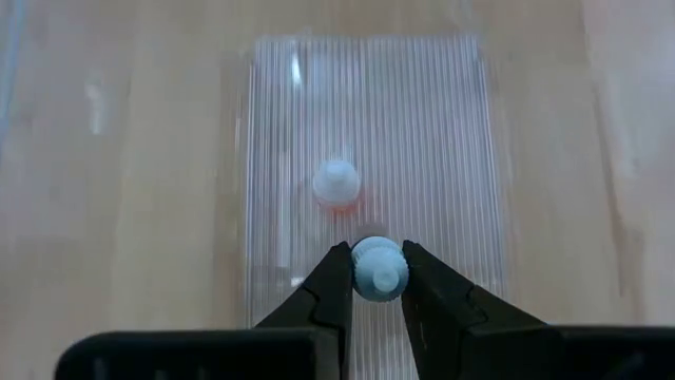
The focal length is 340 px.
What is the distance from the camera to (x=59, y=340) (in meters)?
0.144

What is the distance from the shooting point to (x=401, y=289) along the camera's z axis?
0.292 feet

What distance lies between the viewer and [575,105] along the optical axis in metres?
0.159

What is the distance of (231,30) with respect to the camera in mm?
164

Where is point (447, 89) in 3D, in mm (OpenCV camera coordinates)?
(50, -49, 160)

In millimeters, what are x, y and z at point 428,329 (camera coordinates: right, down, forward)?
(19, 30, 75)

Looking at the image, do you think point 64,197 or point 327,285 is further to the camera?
point 64,197

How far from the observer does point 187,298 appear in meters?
0.147

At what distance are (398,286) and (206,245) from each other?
9.6 centimetres

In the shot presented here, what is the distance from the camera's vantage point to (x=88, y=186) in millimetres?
153

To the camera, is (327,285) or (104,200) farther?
(104,200)

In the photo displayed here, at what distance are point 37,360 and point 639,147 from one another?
0.925 ft

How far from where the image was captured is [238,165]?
0.508 ft

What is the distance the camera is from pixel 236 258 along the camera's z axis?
0.149 m

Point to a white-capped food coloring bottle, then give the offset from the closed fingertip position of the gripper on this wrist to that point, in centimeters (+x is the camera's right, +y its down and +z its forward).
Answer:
(379,268), offset (0.0, 0.0, -2.3)

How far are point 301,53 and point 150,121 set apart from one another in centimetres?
7.7

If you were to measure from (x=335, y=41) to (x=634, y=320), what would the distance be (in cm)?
18.2
